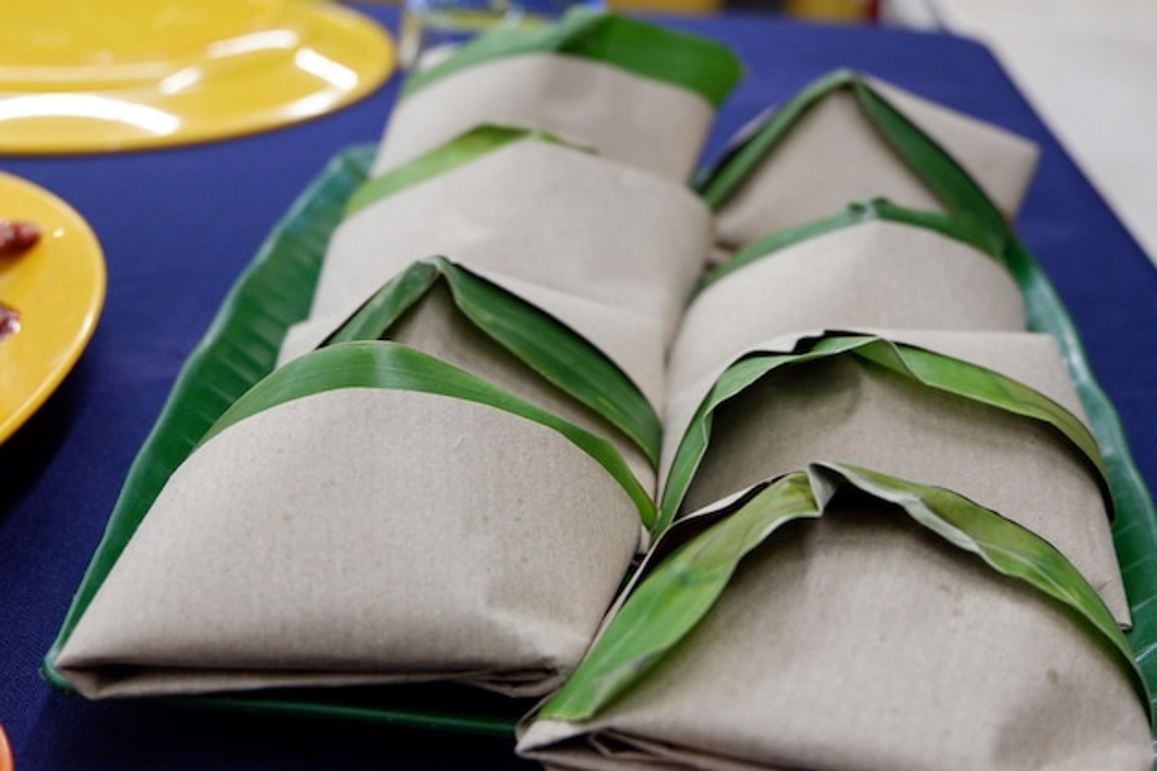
<question>What distance separates the brown paper wrapper at (363, 555) from the green banana leaf at (755, 526)?</question>
<answer>0.089 metres</answer>
<question>At what distance from the camera does the brown paper wrapper at (363, 555) appear?</question>
<answer>0.425 metres</answer>
